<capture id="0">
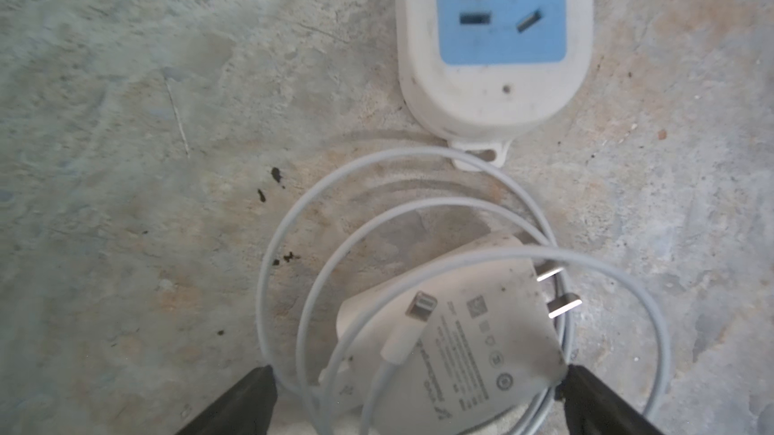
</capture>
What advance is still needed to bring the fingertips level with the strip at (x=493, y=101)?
Roughly 2 cm
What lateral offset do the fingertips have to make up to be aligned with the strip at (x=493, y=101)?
2 cm to the right
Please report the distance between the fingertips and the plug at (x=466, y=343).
Roughly 2 cm
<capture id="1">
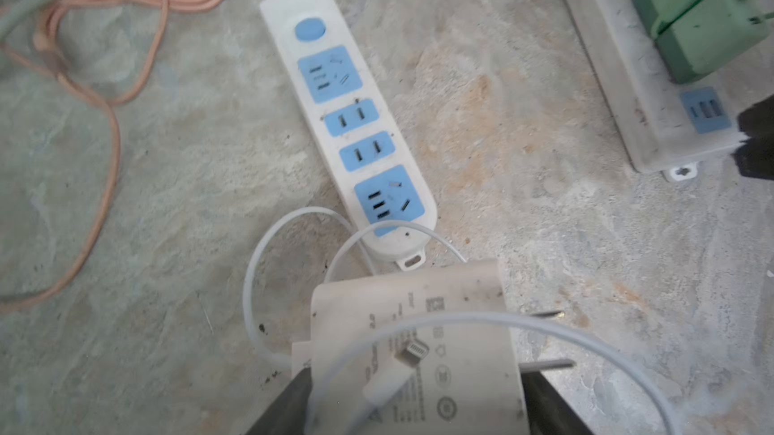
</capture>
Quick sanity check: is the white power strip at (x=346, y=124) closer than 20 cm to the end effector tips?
Yes
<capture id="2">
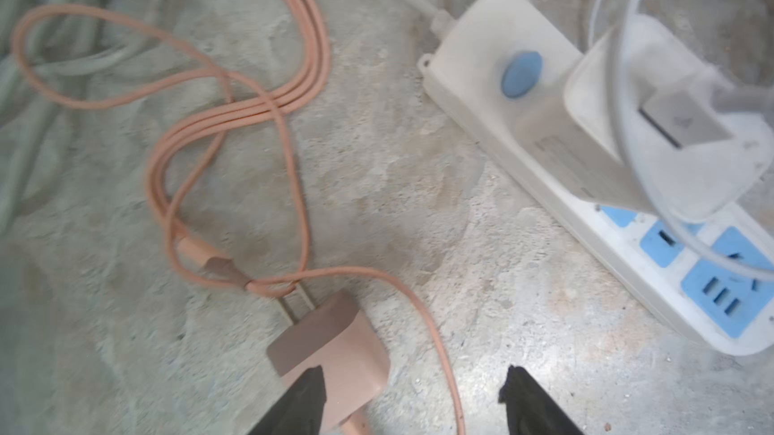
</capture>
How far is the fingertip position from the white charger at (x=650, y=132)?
Roughly 9 cm
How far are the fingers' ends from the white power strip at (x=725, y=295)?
Roughly 14 cm
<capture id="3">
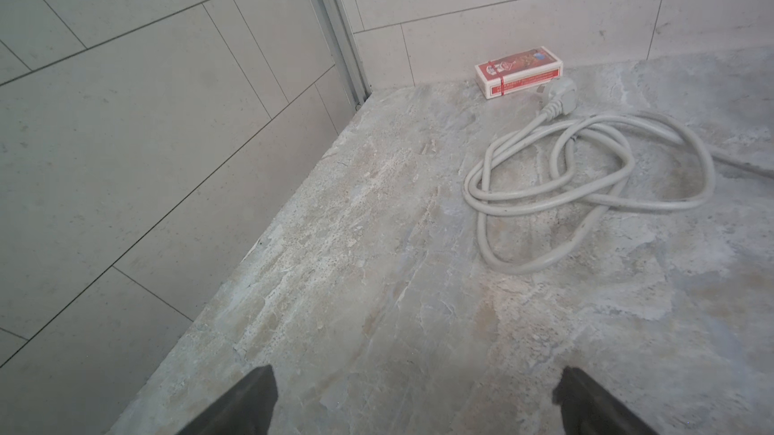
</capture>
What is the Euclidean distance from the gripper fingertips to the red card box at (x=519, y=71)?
Roughly 35 cm
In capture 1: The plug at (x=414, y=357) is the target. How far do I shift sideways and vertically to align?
0 cm to the right, then 2 cm up
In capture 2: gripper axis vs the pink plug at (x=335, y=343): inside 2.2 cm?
No
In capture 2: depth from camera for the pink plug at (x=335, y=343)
Roughly 14 cm
